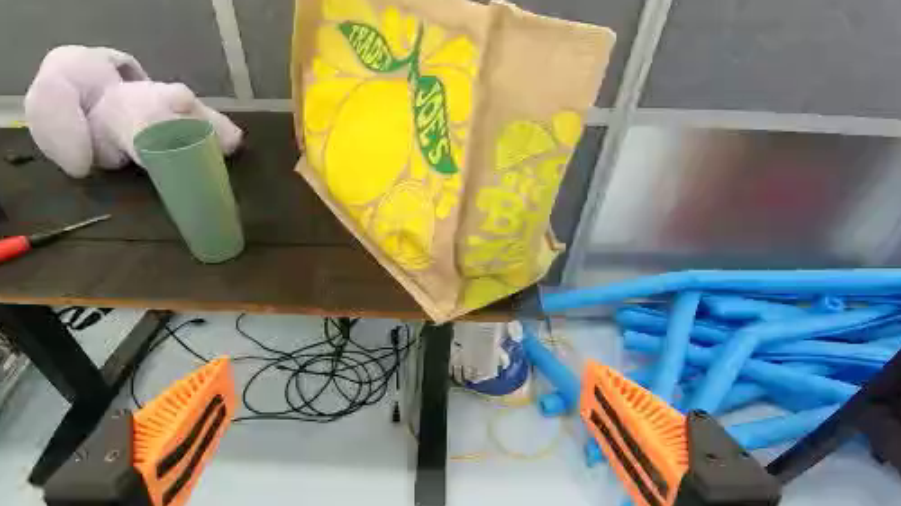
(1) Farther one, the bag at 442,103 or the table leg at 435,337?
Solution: The table leg
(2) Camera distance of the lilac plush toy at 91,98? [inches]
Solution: Approximately 25.8 inches
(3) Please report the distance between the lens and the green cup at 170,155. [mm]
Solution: Approximately 453 millimeters
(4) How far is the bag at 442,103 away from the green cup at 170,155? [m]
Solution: Approximately 0.295 meters
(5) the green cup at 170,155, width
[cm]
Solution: Approximately 7.6 centimeters
